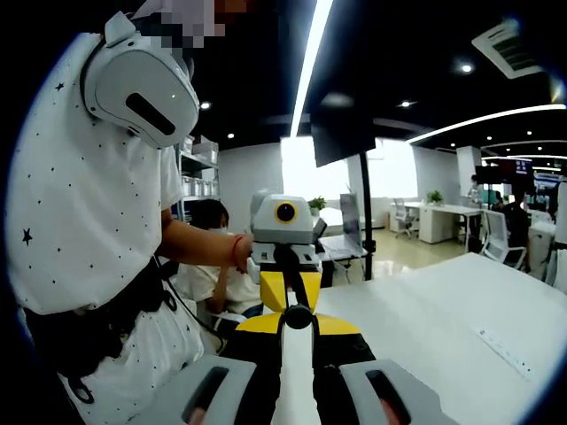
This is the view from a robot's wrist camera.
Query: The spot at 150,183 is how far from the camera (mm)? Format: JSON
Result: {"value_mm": 204}
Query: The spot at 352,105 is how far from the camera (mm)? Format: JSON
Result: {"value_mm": 657}
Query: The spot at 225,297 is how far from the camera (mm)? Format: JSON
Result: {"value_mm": 870}
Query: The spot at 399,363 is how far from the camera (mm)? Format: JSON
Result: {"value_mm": 286}
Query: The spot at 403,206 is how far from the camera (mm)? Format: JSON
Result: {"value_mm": 3927}
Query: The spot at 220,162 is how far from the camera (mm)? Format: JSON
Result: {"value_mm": 4224}
